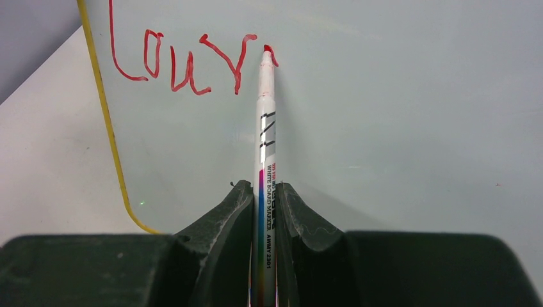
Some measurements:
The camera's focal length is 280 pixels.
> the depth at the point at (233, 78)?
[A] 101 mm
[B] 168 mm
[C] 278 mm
B
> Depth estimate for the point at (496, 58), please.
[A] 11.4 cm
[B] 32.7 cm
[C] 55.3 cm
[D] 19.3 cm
A
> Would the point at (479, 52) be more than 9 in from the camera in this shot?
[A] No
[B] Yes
A
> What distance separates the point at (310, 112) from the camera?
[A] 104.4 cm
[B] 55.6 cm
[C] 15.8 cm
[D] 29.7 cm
C
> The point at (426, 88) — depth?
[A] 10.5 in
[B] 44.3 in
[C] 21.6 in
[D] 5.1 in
D
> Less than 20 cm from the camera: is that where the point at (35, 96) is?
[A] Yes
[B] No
B
